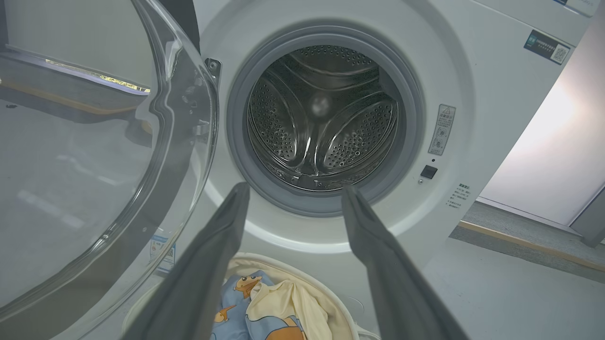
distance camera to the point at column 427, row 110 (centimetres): 36.5
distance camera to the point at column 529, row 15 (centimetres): 28.1
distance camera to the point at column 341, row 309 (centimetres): 43.2
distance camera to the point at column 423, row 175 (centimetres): 41.3
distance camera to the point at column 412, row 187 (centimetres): 42.6
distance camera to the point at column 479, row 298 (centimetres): 85.6
